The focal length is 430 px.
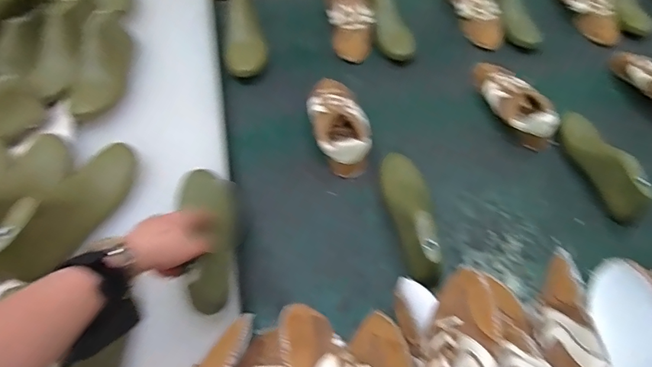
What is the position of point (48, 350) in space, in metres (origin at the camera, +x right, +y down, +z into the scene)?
(-0.214, 0.132, 0.357)

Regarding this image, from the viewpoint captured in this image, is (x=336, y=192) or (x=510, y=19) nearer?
(x=336, y=192)

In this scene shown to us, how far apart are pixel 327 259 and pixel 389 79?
0.437m

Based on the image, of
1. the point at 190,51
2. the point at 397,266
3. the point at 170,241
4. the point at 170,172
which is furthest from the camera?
the point at 190,51

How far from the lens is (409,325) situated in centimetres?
49.4

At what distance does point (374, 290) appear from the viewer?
0.643m

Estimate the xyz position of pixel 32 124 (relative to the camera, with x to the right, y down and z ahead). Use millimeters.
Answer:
(-474, -93, 780)

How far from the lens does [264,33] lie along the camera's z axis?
0.942 m

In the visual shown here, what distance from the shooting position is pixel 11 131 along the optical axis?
774 mm

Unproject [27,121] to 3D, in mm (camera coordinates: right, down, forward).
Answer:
(-485, -98, 785)

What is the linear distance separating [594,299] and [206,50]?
32.30 inches

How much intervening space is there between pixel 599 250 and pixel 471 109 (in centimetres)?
36.6

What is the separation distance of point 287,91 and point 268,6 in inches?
7.66

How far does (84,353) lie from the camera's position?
41.9 cm

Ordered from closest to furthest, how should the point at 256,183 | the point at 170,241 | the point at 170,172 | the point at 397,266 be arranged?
1. the point at 170,241
2. the point at 397,266
3. the point at 256,183
4. the point at 170,172

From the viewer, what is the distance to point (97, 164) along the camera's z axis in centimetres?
69.4

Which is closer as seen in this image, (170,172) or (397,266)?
(397,266)

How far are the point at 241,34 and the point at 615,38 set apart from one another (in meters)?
0.818

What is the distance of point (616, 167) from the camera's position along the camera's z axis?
0.662m

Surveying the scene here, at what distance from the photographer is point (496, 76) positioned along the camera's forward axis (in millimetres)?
828

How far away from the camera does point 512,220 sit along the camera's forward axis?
0.679 m

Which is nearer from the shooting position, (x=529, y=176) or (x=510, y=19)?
(x=529, y=176)

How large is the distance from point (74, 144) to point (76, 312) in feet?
1.478
